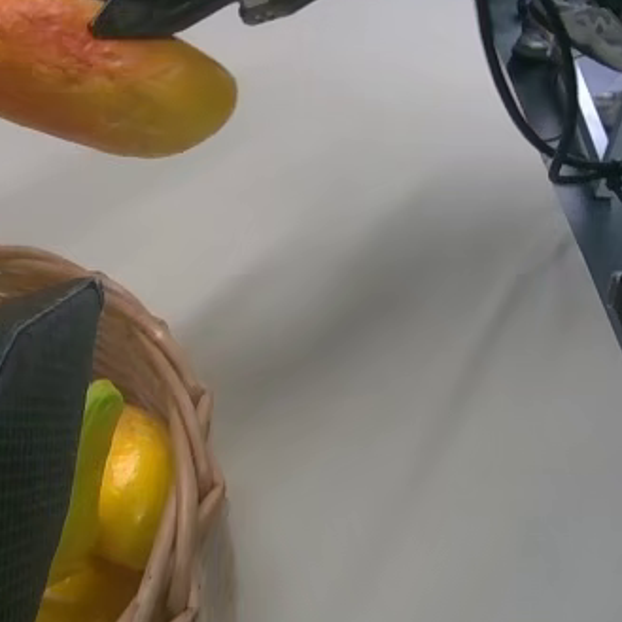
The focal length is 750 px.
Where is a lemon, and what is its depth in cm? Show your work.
Location: (137, 479)
Endpoints: (115, 562), (153, 418)
Size in the image = sqrt((153 - 115)^2 + (562 - 418)^2) = 149 px
Real size ≈ 4.6 cm
Distance = focal length * real size / size in the image = 750 * 4.6 / 149 = 23.2 cm
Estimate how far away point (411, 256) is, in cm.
40.2
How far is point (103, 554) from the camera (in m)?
0.228
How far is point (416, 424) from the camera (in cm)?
31.9
